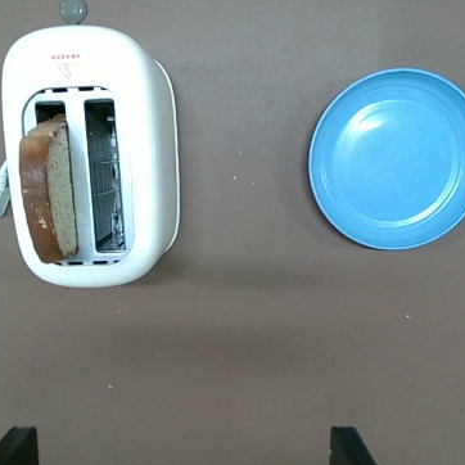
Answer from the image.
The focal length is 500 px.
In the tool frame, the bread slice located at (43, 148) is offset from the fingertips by 11.5 cm left, 11.8 cm up and 20.2 cm forward.
